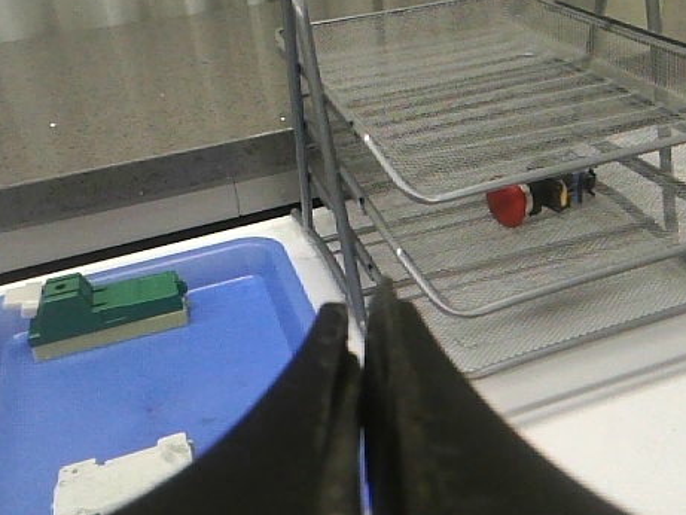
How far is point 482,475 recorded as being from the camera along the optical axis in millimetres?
72

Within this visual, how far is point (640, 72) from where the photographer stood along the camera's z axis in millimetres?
547

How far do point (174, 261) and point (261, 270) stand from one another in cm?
7.5

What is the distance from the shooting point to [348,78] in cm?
64.3

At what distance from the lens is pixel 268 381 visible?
54.6 centimetres

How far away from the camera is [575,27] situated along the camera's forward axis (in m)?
0.63

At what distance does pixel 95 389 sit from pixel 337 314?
1.602 feet

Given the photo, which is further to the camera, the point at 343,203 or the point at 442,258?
the point at 442,258

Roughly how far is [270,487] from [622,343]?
0.52 m

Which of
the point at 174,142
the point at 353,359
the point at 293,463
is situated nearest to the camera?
the point at 293,463

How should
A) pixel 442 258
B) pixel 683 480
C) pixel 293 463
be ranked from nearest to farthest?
pixel 293 463 < pixel 683 480 < pixel 442 258

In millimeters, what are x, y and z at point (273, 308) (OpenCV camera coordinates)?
(-58, 42, 620)

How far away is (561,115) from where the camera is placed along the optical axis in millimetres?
523

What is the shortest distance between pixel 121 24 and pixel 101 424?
2.859 ft

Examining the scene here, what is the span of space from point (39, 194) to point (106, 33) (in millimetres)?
576

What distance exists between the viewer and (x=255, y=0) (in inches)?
50.68

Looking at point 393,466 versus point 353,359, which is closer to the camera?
point 393,466

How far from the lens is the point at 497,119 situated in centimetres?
52.8

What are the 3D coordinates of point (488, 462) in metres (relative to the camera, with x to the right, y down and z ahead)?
(0.015, 0.020, 0.075)

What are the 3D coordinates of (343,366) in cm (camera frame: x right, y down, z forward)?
(0.0, 1.5, 10.3)

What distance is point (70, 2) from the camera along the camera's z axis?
120.6cm

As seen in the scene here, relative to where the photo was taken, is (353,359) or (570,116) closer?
(353,359)

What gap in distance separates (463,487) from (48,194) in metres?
0.68
